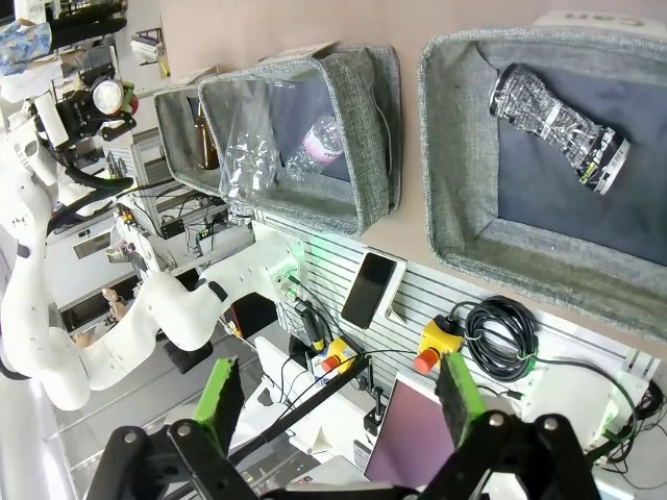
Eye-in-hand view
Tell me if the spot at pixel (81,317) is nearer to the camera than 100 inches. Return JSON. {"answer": false}
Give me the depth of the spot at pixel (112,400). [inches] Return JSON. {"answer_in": 113.9}
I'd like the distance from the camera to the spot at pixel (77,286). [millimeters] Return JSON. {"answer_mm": 3600}
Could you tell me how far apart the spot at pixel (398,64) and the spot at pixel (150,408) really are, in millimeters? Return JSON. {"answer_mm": 3494}
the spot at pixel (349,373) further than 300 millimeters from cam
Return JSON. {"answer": true}
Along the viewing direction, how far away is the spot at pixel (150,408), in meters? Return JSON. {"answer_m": 2.958}
